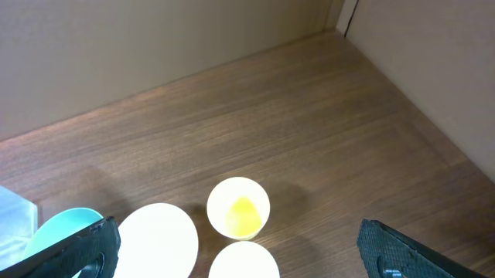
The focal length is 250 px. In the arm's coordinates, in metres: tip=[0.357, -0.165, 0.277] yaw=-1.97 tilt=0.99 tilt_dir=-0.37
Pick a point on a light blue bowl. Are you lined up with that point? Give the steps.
Light blue bowl: at (74, 218)
Going straight down, the gripper lands at: (254, 276)
Offset right in the picture ~ -0.262 m
Offset up in the picture ~ 0.070 m
Picture right, in the arm's axes = (cos(yaw), sin(yaw)) = (cos(-1.97), sin(-1.97)) = (-0.389, -0.921)
Picture up, in the arm's axes = (-sin(yaw), cos(yaw)) = (0.921, -0.389)
Move = offset right * picture right + offset up * picture up = -0.262 * (-0.389, -0.921) + 0.070 * (0.921, -0.389) = (0.166, 0.214) m
New position = tip + move = (0.357, -0.165) + (0.166, 0.214) = (0.523, 0.049) m
Length of the move = sqrt(0.166**2 + 0.214**2) = 0.271 m
Lined up (within 0.02 m)? 0.271 >= 0.02, so no
